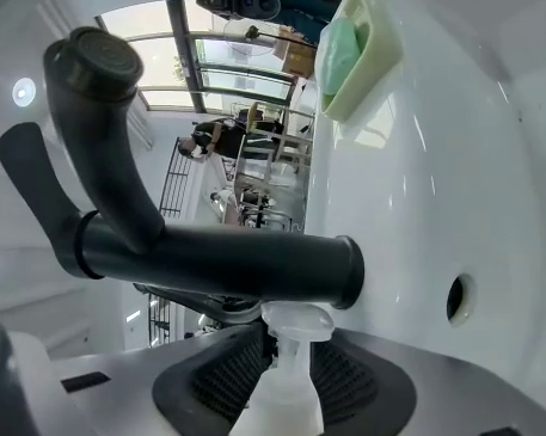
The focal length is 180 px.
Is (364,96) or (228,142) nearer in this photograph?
(364,96)

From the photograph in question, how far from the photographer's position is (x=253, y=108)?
1359mm

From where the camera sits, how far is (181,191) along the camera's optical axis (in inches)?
225.10

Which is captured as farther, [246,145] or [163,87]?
[163,87]

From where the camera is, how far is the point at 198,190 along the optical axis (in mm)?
5693

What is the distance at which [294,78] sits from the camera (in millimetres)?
3644

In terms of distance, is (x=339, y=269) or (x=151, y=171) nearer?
(x=339, y=269)

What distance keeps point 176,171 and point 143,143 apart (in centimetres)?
163.8

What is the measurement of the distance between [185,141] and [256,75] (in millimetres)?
2981

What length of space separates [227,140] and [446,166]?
228.1cm

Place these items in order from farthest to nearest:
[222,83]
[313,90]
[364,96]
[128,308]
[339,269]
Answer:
1. [128,308]
2. [222,83]
3. [313,90]
4. [364,96]
5. [339,269]

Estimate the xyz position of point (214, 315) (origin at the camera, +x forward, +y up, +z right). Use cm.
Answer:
(76.3, -46.0, -28.4)

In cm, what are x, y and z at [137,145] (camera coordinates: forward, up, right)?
(547.3, 266.6, -477.9)

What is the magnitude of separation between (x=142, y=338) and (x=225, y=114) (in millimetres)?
8447

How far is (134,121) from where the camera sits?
14.891 feet

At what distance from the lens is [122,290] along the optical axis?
191.95 inches

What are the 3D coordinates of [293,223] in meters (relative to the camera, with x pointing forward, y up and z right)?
(2.213, -0.073, 0.251)

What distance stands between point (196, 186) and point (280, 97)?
3668 mm

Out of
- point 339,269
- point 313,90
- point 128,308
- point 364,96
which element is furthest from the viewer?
point 128,308

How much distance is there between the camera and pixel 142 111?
472.9cm

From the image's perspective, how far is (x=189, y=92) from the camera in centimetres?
428.3

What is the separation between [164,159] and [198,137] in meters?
4.90

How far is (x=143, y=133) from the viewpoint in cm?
520.3
